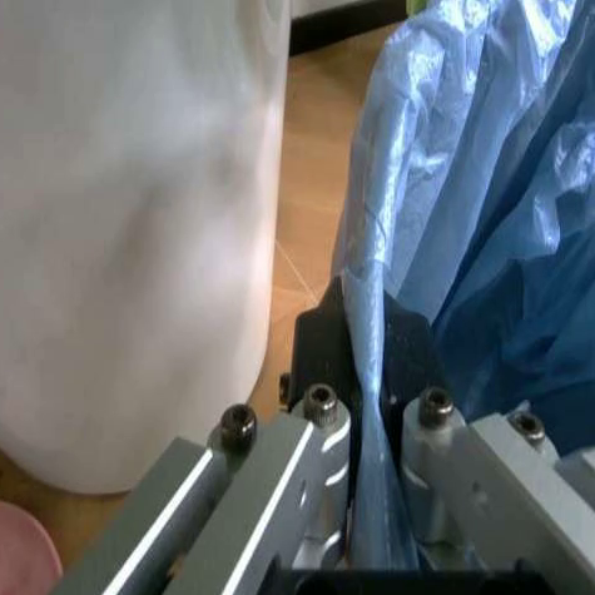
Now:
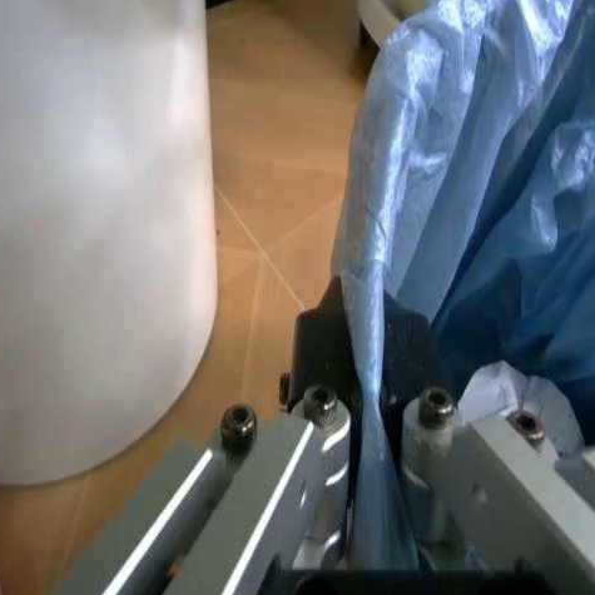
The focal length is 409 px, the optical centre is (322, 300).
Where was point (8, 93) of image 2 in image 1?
[147, 152]
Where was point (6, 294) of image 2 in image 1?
[114, 318]
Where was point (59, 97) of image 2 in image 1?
[182, 155]
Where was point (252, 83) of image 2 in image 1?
[304, 135]
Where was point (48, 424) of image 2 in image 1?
[123, 437]
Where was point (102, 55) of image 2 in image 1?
[217, 122]
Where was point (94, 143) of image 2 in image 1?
[201, 193]
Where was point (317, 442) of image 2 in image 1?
on the gripper
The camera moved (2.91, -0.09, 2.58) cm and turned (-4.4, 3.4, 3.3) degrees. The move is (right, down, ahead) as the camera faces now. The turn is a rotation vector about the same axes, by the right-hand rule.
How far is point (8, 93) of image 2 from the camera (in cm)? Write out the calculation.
Match in image 1: (147, 152)
Lens distortion: small, but non-square pixels can throw off triangulation
Estimated depth ≈ 17.4 cm
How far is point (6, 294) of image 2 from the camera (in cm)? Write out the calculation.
Match in image 1: (114, 318)
Lens distortion: small
Without the rotation = (114, 318) rotated by (4.4, -3.4, -3.3) degrees = (83, 300)
Shift in x = 83 - 6 = 77 px
Pixels from centre = 83 - 322 = -239 px
Depth = (focal length × move right - pixels from centre × move ahead) / shift = (409 × 2.91 - (-239) × 2.58) / 77 = (1190.19 - (-616.62)) / 77 = 1806.81 / 77 = 23.5 cm
